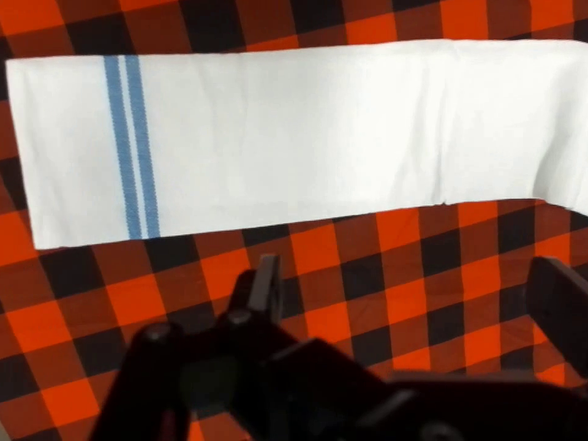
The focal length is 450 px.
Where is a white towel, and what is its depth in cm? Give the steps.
Location: (179, 144)
Edges: (357, 45), (359, 213)
Span in pixels = sqrt((359 - 357)^2 + (213 - 45)^2) = 168 px
Physical span ≈ 13.9 cm
Depth = focal length * physical span / span in pixels = 450 * 13.9 / 168 = 37.2 cm
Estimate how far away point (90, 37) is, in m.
0.322
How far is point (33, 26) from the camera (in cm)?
31.3
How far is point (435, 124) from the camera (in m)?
0.389
